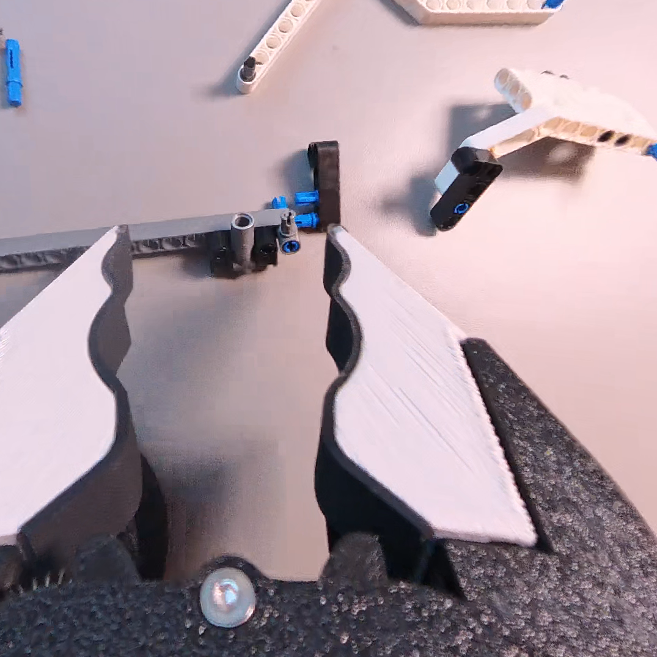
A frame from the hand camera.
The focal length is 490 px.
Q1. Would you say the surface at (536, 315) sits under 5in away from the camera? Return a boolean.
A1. False

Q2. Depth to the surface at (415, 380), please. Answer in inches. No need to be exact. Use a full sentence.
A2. The depth of the surface at (415, 380) is 4in.

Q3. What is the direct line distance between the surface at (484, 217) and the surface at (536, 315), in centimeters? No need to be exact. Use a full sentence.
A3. Measured point to point, the surface at (484, 217) and the surface at (536, 315) are 4cm apart.

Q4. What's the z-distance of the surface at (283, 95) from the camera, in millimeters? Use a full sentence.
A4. The surface at (283, 95) has a depth from the camera of 181mm.

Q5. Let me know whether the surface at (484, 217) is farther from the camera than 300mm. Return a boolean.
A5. False

